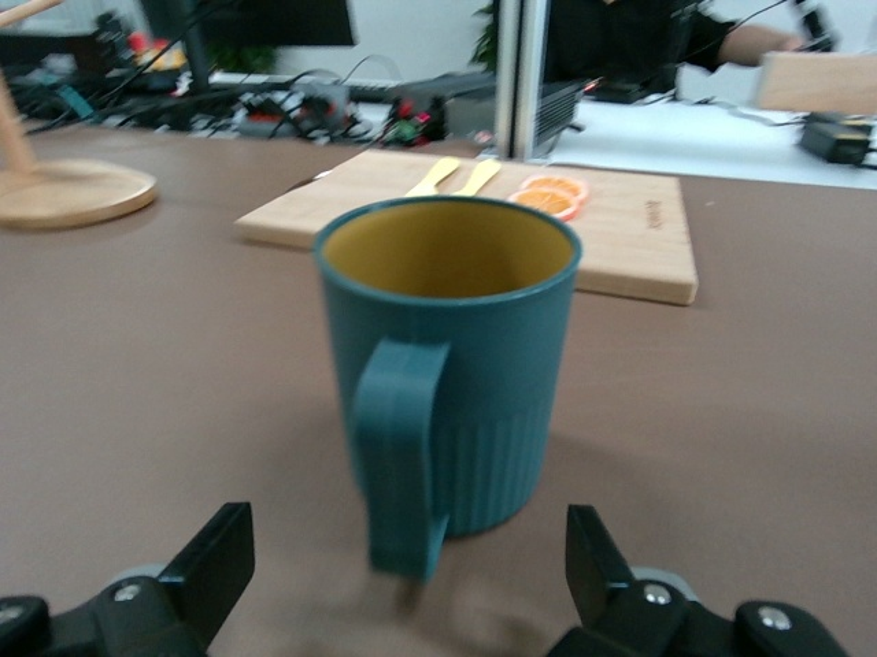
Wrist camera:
<question>What is the longest measurement of the cup located at (448,288)? Round it.</question>
<answer>12 centimetres</answer>
<question>Quick check: width of the cup located at (448,288)? Round it.</question>
<answer>7 centimetres</answer>
